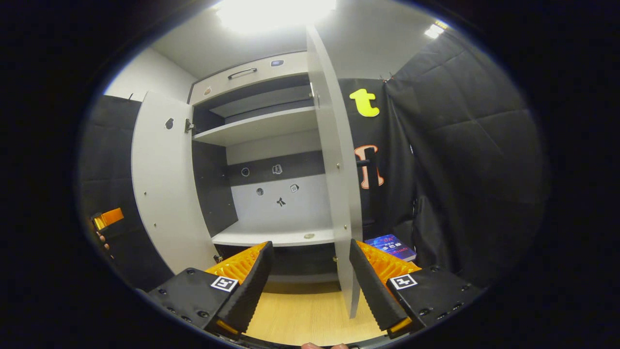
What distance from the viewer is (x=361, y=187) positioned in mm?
964

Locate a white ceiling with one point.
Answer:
[378, 44]

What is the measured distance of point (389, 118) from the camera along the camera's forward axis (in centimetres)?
96.3

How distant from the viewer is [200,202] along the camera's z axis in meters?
0.465

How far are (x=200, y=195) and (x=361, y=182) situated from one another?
2.910 ft

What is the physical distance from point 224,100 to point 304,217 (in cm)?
66.8

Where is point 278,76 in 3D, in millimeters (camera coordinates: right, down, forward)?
(-104, -366, 392)

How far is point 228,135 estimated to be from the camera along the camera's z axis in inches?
19.71

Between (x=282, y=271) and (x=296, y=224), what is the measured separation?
285mm

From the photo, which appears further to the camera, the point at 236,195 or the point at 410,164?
the point at 410,164

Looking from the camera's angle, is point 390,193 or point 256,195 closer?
point 256,195

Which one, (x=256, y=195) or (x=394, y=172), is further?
(x=394, y=172)

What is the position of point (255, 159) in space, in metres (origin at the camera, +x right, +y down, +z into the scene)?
(-0.258, -0.097, 0.685)

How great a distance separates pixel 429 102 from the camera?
555mm

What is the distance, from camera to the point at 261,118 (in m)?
0.406

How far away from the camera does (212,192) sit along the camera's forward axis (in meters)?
0.551

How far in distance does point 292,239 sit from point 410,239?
887 millimetres

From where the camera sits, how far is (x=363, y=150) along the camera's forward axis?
3.161 feet
